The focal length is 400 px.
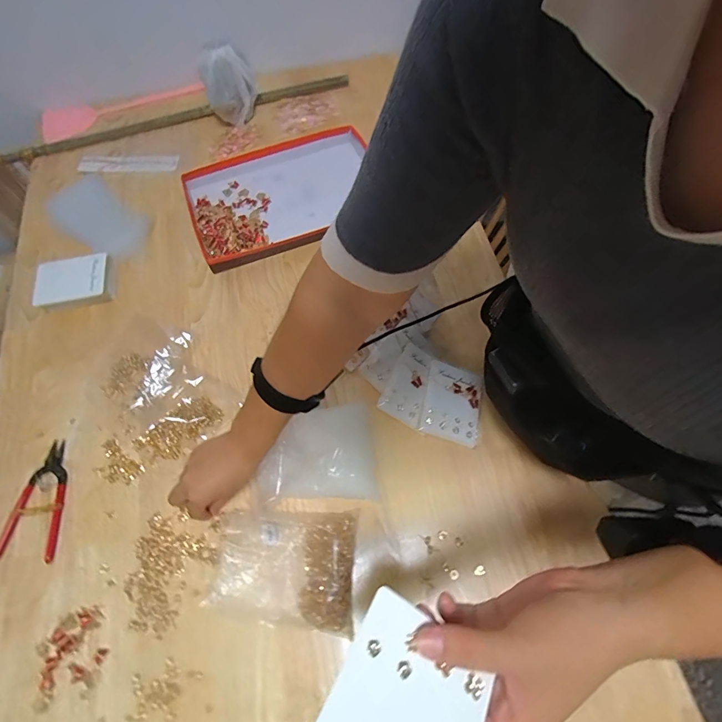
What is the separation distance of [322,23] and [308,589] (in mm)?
991

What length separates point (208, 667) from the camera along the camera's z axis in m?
0.45

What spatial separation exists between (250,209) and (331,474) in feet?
1.63

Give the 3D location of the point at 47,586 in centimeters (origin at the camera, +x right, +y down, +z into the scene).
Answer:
(-38.0, 27.4, 48.6)

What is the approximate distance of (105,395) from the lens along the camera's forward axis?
58.0 cm

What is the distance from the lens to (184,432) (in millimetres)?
553

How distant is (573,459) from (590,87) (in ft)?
1.19

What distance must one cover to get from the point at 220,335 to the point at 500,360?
16.11 inches

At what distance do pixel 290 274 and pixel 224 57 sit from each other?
1.544 feet

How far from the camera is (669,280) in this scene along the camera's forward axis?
0.21 meters

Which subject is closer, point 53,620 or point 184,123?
point 53,620

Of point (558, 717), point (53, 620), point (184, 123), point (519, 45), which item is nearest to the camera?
point (519, 45)

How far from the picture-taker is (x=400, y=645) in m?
0.22

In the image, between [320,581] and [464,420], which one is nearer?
[320,581]

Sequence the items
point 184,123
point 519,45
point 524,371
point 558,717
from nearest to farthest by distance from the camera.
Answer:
point 519,45
point 558,717
point 524,371
point 184,123

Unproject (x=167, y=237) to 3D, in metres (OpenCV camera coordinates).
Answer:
(-0.340, -0.217, 0.704)

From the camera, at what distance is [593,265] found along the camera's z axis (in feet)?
0.81

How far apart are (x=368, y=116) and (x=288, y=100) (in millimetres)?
173

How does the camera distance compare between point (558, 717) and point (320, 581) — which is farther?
point (320, 581)

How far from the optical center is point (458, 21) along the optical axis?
0.647 feet

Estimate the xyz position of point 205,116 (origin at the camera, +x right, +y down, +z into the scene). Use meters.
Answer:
(-0.318, -0.500, 0.818)

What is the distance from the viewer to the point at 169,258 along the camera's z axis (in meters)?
0.69

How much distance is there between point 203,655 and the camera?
454 mm
